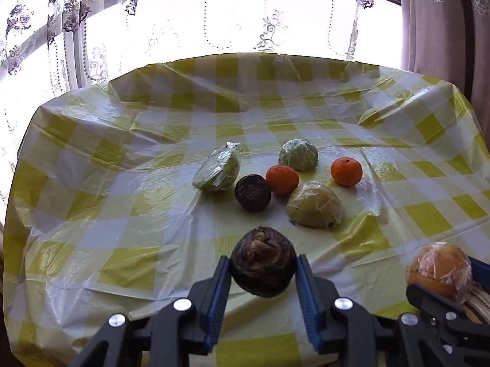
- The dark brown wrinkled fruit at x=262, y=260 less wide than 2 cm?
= No.
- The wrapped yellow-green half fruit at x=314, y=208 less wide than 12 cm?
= Yes.
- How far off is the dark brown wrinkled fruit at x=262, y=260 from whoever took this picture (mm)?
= 111
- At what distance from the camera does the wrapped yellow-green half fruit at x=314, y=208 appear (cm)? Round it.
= 21
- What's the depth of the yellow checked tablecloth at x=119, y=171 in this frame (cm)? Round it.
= 32
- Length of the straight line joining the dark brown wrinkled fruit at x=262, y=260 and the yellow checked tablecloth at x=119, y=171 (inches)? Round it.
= 13
